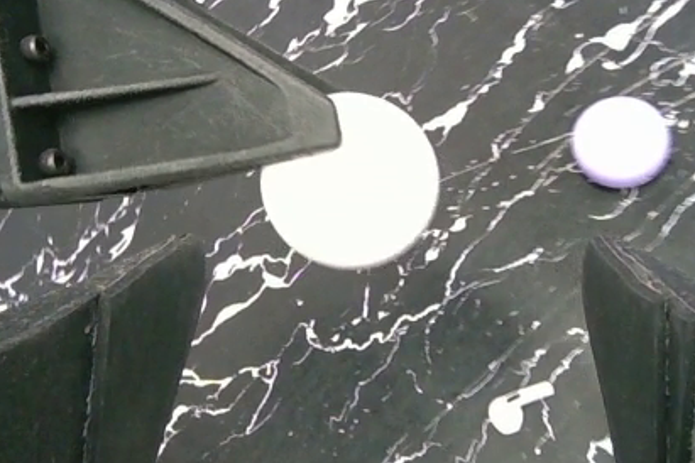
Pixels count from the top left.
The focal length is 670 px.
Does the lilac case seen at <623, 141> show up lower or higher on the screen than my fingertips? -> higher
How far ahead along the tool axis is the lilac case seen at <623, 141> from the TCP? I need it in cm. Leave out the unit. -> 14.3
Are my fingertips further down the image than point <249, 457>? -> no
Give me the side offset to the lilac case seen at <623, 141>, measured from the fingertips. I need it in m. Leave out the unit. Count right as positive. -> +0.109
